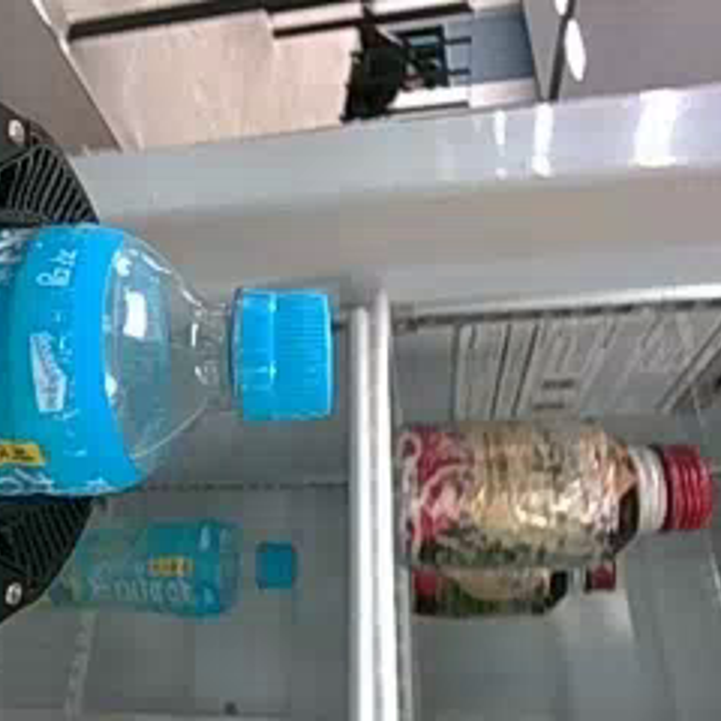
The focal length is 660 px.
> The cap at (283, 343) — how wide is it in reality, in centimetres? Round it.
roughly 2 centimetres
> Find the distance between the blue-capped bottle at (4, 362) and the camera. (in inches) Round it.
I'd say 5 inches.
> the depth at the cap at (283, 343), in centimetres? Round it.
It's about 16 centimetres away.
